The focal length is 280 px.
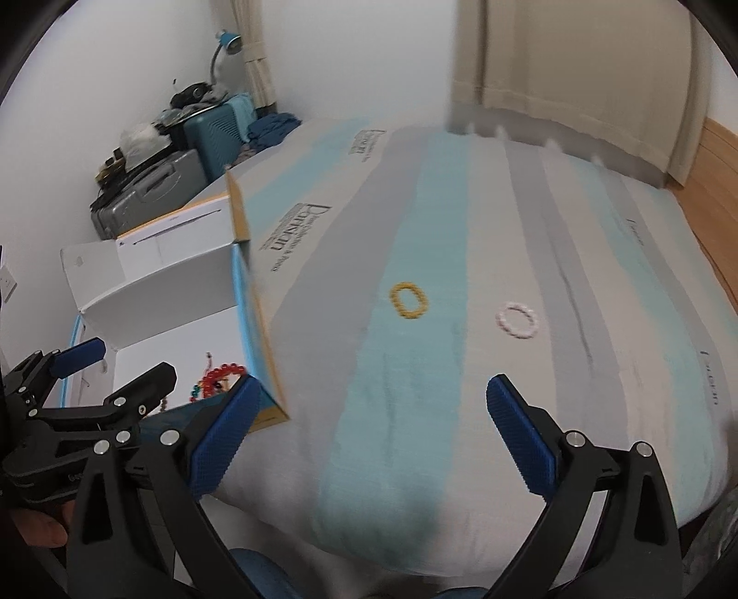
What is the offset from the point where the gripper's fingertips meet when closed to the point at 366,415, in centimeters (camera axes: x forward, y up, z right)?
(20.3, -10.5, -1.3)

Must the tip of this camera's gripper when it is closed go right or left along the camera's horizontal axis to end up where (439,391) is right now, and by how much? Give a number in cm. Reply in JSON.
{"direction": "right", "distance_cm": 8.0}

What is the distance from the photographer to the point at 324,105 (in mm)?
1076

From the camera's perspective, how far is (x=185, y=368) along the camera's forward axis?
36.3cm

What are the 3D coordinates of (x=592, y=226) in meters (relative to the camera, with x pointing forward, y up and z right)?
(0.632, 0.219, 0.632)

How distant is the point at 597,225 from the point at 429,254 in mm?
580

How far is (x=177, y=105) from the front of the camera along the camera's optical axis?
72.7 cm

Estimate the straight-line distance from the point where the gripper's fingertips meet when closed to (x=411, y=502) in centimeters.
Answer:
23.5

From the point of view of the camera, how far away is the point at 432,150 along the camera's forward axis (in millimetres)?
902

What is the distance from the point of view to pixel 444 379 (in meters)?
0.358

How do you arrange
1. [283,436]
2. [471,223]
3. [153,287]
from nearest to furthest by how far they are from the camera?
[283,436]
[153,287]
[471,223]

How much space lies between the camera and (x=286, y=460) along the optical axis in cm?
29.4

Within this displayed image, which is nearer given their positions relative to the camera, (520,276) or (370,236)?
(520,276)

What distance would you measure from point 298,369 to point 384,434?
14.6 cm

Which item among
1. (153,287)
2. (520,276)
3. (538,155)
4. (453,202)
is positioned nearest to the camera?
(153,287)

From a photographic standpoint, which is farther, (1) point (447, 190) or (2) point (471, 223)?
(1) point (447, 190)

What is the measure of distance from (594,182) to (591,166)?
0.169 meters

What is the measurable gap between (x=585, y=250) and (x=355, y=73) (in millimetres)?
1120

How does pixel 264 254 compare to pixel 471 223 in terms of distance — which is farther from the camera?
pixel 471 223

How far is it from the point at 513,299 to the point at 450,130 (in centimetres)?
96.8

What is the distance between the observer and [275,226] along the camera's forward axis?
61.7cm

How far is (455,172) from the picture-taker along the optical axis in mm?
794

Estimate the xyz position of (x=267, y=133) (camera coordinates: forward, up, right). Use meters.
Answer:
(1.025, 0.736, -0.478)

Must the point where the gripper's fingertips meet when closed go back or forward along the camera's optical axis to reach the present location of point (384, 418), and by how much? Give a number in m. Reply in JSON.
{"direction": "forward", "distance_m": 0.200}

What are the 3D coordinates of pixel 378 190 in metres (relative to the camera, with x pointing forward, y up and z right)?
(0.721, 0.294, 0.006)

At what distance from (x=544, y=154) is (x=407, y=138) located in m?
0.573

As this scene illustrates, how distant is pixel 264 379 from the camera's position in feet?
0.871
